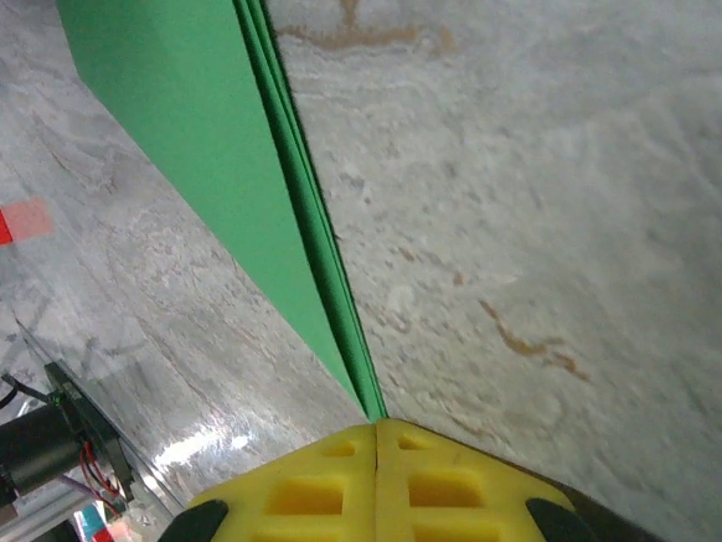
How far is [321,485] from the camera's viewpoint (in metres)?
0.073

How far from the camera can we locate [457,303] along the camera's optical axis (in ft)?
0.230

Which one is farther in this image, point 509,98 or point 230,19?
point 230,19

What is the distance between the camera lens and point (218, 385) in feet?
0.518

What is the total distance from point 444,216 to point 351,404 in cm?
5.2

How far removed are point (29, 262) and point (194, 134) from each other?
0.351m

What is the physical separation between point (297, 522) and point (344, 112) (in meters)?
0.057

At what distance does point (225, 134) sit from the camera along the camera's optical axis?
99mm

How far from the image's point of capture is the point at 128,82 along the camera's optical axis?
0.126 meters

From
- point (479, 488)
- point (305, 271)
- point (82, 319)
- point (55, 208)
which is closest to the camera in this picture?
point (479, 488)

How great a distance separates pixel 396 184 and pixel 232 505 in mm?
50

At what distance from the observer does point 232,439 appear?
6.63 inches

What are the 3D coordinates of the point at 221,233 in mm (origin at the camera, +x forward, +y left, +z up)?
(117, 33, 9)

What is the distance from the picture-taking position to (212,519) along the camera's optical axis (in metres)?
0.061

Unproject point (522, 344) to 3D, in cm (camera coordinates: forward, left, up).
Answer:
(6.4, -2.2, -1.0)

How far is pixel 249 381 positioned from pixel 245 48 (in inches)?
3.50

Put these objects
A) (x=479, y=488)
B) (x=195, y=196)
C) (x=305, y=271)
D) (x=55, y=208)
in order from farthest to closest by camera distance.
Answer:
(x=55, y=208), (x=195, y=196), (x=305, y=271), (x=479, y=488)

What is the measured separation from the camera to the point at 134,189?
15.1 centimetres

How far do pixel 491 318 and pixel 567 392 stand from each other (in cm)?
1.3

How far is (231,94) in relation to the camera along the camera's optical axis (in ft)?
0.302

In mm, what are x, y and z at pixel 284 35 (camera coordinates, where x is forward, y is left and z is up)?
(77, 12, 38)

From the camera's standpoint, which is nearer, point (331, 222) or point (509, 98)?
point (509, 98)
